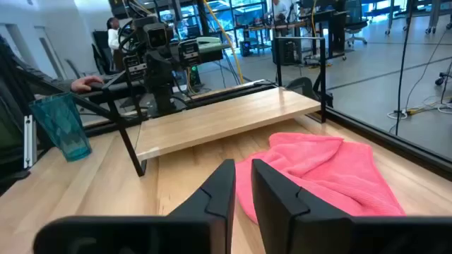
From the lens, the pink cloth located at column 327, row 164 is about 360mm away.
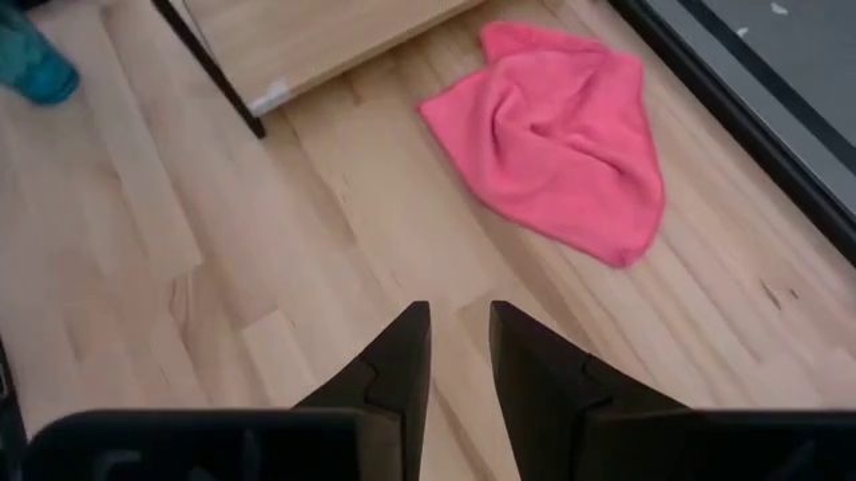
From the lens, the pink cloth located at column 539, row 122 is about 432mm away.
